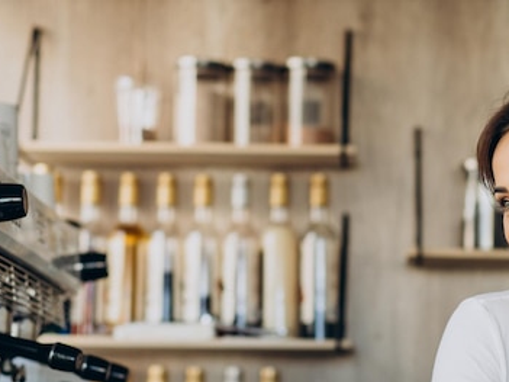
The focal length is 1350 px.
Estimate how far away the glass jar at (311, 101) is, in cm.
369.9
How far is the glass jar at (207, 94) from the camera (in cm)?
368.9
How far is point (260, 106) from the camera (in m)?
3.709
